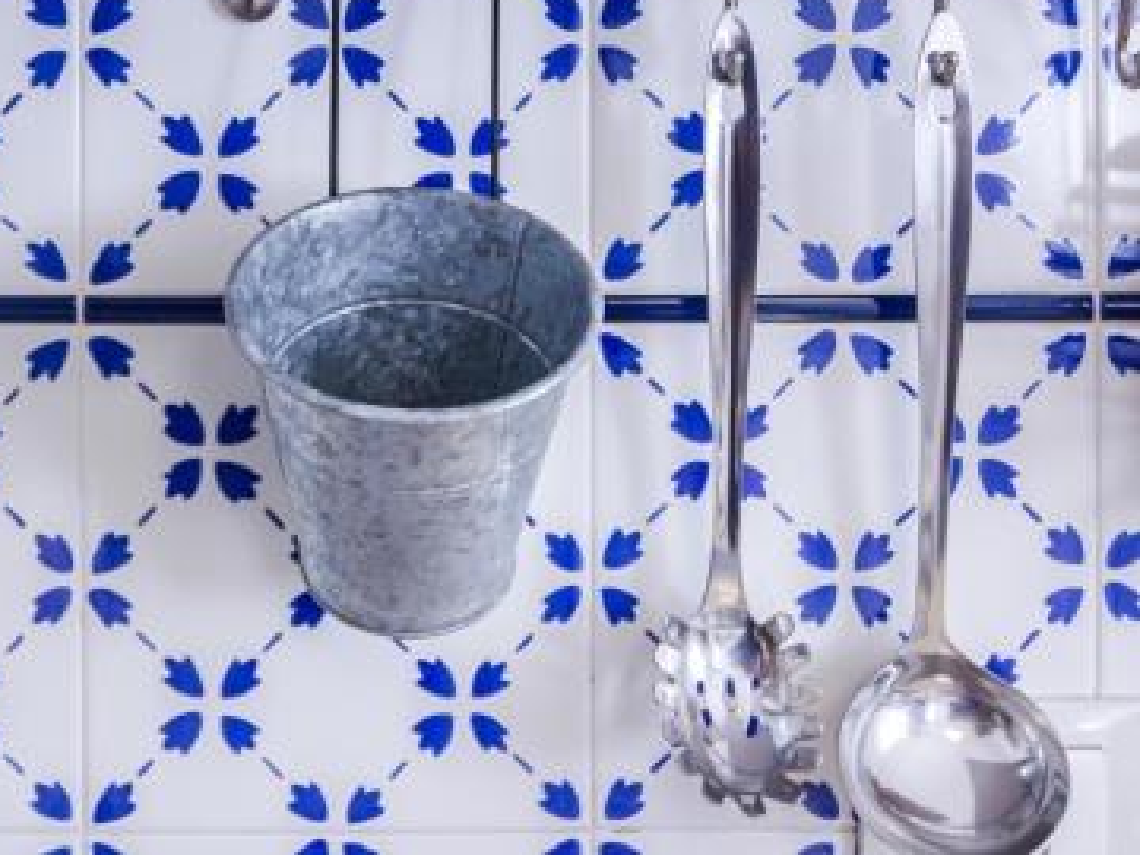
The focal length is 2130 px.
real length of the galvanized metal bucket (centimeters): 16.1
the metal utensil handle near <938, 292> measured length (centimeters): 23.8
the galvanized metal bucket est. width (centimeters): 10.8
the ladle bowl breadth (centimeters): 9.0
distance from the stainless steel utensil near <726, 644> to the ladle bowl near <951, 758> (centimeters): 9.8
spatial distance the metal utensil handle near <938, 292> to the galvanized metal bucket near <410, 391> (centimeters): 20.3
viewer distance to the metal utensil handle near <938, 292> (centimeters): 80.4
